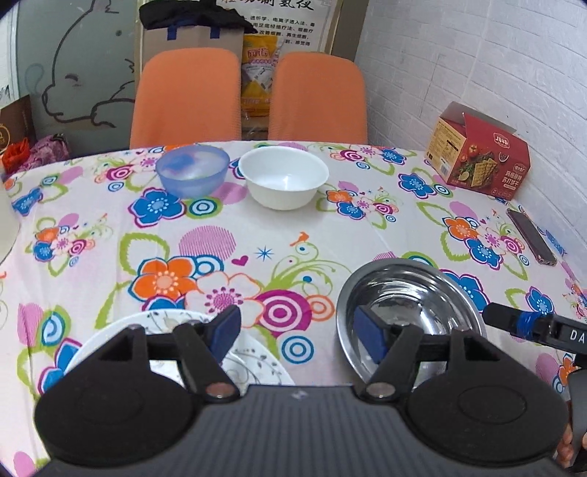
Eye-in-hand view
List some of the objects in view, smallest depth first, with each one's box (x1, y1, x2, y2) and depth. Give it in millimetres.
- white plate: [65, 309, 294, 394], 168 mm
- metal bowl: [336, 259, 486, 387], 247 mm
- blue plastic bowl: [156, 145, 230, 199], 366 mm
- white bowl: [238, 146, 329, 210], 391 mm
- red cardboard box: [426, 102, 530, 200], 442 mm
- orange chair: [130, 48, 242, 148], 708 mm
- orange chair: [268, 52, 367, 144], 859 mm
- yellow snack bag: [241, 34, 283, 117], 1004 mm

